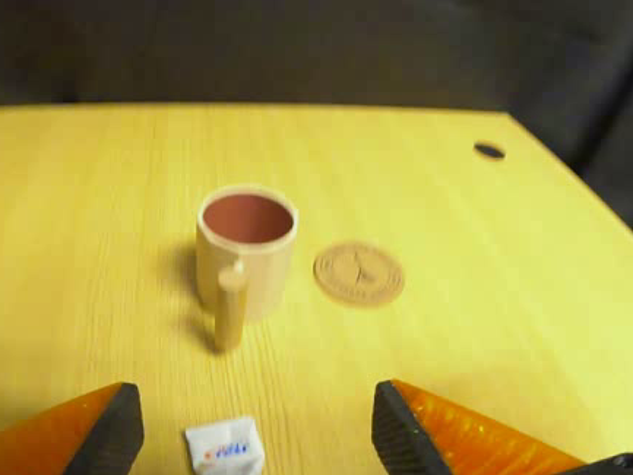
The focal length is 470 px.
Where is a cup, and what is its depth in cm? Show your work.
Pixel: (244, 215)
Edges: (196, 266), (290, 266)
Apparent span = 290 - 196 = 94 px
Physical span ≈ 7.2 cm
Depth = focal length * physical span / apparent span = 470 * 7.2 / 94 = 36.0 cm
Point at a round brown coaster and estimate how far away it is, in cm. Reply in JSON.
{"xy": [355, 271], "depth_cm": 44.9}
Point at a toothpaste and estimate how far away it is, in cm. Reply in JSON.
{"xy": [225, 442], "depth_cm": 27.2}
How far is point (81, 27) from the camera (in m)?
0.546
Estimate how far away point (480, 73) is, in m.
0.693
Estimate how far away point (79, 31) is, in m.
0.551
